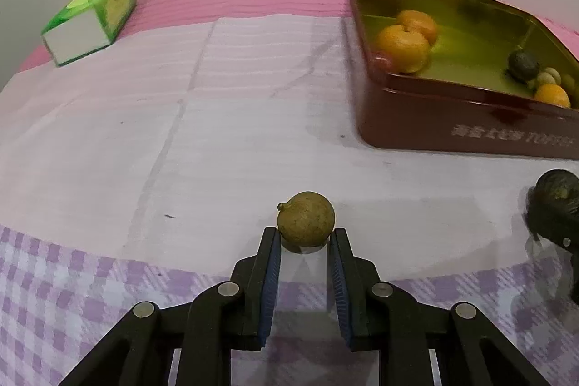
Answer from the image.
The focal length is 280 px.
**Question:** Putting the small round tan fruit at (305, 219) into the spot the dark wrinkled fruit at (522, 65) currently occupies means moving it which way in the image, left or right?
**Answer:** Right.

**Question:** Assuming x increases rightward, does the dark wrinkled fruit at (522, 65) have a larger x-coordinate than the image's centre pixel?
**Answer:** Yes.

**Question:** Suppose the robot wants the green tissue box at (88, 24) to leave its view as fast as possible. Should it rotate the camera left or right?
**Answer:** Right.

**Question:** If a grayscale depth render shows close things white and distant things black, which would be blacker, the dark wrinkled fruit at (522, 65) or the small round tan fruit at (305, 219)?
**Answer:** The dark wrinkled fruit.

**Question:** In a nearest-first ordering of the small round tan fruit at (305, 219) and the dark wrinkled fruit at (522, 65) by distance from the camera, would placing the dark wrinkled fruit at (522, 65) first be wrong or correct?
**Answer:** Wrong.

